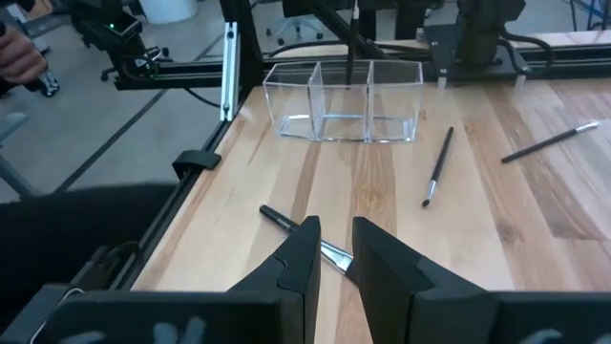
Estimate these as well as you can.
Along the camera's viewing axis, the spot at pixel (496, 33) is 17 inches out.
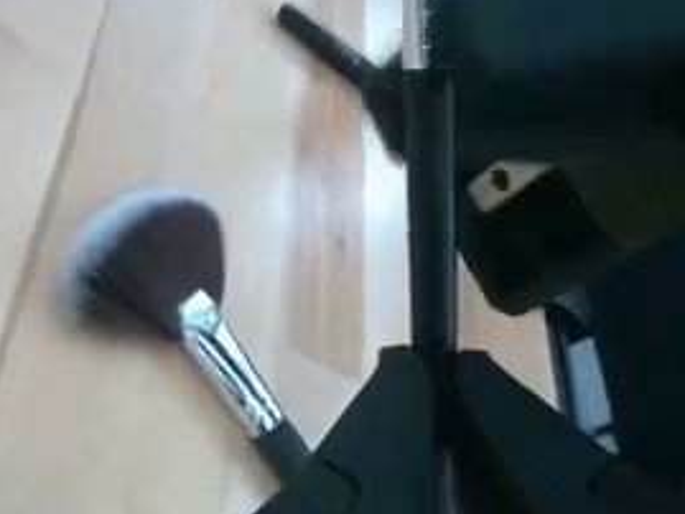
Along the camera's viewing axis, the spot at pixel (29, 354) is 9 inches out.
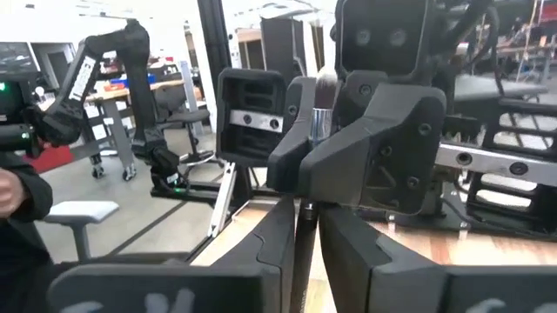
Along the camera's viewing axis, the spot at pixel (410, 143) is 5 inches out.
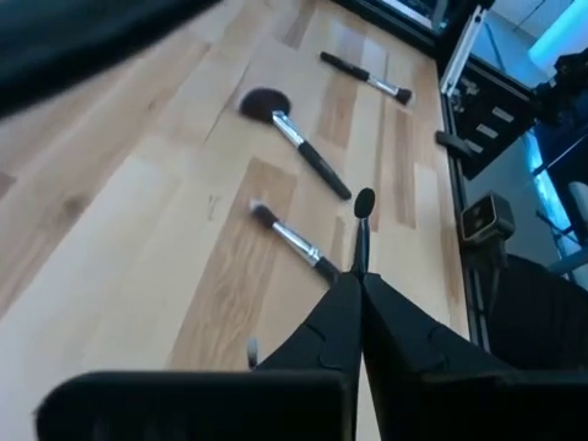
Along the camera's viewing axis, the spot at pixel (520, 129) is 29 inches out.
